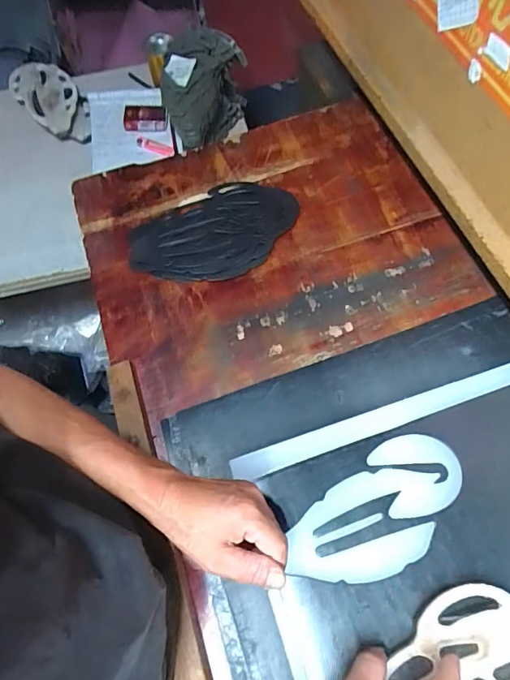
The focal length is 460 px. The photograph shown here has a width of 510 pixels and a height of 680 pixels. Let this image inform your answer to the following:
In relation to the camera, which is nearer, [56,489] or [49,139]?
[56,489]

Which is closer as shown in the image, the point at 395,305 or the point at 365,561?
the point at 365,561

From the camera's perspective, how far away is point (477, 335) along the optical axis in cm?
60.2

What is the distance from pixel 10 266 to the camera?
0.869 metres

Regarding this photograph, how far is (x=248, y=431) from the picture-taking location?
22.25 inches

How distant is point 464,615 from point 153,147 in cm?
94.5

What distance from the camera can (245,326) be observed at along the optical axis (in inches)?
25.06

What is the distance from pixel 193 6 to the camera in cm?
186.0

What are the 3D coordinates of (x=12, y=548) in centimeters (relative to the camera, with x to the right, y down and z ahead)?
(-15.4, 13.3, 29.0)

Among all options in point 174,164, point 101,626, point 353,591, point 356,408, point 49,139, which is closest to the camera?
point 101,626

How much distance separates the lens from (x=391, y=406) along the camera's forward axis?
542 mm

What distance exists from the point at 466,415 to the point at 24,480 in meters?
0.462

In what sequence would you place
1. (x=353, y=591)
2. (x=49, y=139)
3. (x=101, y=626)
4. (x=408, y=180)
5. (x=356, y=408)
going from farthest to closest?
(x=49, y=139) → (x=408, y=180) → (x=356, y=408) → (x=353, y=591) → (x=101, y=626)

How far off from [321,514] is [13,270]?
2.366 feet

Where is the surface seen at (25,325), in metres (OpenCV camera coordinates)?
(-0.587, -0.036, 1.167)

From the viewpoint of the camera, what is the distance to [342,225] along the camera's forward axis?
69.4 cm

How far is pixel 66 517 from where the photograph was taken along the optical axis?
35.3 centimetres

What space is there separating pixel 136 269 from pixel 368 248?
1.138 feet

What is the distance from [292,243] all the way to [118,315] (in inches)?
10.94

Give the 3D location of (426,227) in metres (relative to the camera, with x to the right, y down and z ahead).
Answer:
(0.257, -0.168, 0.682)

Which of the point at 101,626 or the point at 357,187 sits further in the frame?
the point at 357,187

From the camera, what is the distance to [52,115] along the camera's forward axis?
0.999 m

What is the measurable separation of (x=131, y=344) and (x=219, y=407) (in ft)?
0.543
